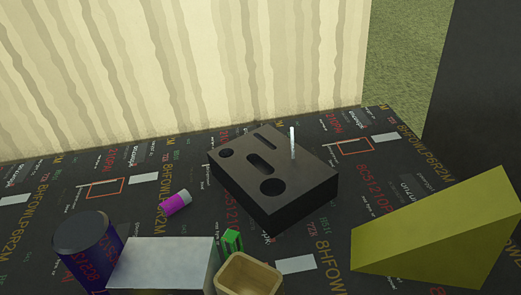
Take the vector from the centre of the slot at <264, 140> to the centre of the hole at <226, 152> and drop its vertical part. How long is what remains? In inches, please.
3.0 in
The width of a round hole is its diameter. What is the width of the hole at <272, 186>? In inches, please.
1.6 in
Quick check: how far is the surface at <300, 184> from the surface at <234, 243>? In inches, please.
5.5 in
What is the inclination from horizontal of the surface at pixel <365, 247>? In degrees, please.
43°
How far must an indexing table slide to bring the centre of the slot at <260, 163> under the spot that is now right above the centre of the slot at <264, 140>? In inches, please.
2.6 in
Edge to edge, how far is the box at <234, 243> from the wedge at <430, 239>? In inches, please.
5.9 in
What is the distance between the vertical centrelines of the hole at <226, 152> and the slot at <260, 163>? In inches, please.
2.8 in
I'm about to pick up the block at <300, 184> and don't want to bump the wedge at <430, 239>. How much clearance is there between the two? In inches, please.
2.5 in
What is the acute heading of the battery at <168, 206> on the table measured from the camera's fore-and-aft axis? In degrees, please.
52°
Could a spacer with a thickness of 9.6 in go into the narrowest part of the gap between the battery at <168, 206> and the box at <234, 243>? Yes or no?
No
